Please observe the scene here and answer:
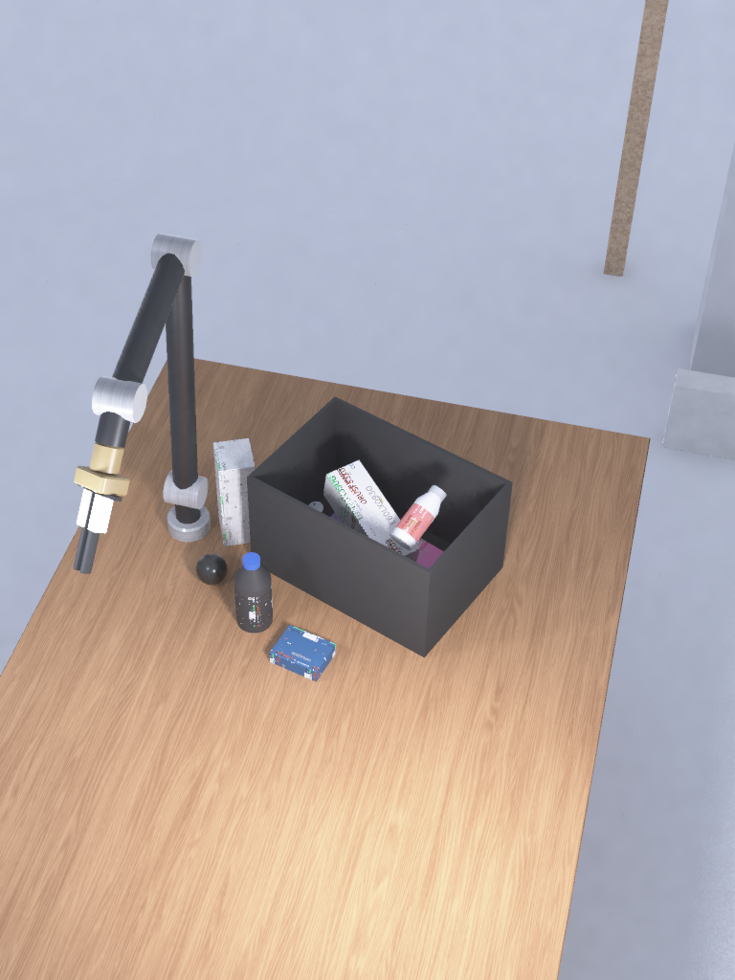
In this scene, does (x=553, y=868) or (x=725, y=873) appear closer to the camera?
(x=553, y=868)

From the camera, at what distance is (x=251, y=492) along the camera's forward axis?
2.670m

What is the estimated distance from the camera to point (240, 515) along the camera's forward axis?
278.4 cm

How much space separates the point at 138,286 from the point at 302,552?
6.580 ft

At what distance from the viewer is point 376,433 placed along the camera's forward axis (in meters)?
2.781

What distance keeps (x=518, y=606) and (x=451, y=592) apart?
17.3cm

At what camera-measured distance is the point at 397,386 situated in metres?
4.185

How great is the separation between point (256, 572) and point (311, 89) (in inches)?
120.79

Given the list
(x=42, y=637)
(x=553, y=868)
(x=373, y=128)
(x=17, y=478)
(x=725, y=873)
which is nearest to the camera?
(x=553, y=868)

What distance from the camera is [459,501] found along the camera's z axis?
108.47 inches

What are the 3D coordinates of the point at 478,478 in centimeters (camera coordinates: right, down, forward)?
(19.4, -1.9, 268.9)

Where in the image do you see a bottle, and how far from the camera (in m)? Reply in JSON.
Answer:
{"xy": [253, 595], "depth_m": 2.618}

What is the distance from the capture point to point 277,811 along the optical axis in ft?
7.980

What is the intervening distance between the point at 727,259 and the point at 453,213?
1167 millimetres

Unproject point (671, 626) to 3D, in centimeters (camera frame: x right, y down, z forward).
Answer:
(71.3, 32.0, 359.7)

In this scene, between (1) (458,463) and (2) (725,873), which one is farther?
(2) (725,873)

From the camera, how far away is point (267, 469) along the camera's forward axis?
2.687m

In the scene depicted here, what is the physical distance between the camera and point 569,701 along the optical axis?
2595 millimetres
